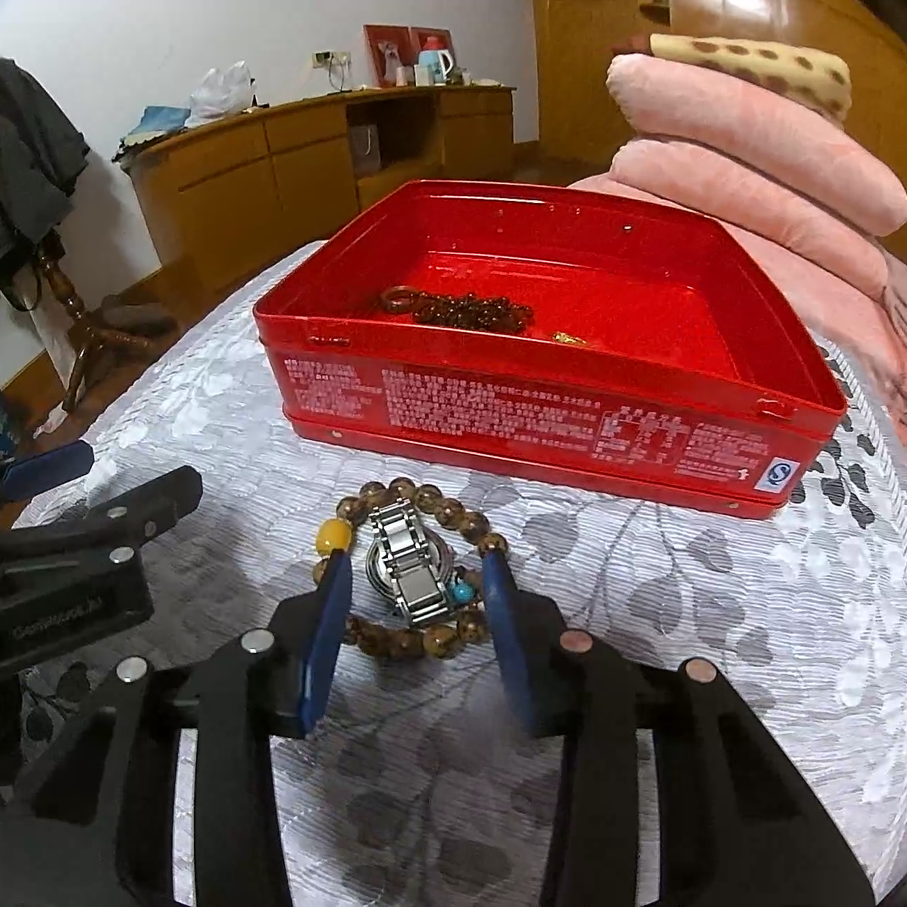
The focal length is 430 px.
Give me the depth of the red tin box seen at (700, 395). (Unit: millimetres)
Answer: 118 millimetres.
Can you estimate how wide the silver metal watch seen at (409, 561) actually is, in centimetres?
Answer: 2.9 centimetres.
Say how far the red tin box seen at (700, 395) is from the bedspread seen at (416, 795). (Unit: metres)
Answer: 0.155 metres.
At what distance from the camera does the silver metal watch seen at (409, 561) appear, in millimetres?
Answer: 140 millimetres.
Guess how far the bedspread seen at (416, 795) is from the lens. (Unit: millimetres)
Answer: 101 millimetres.
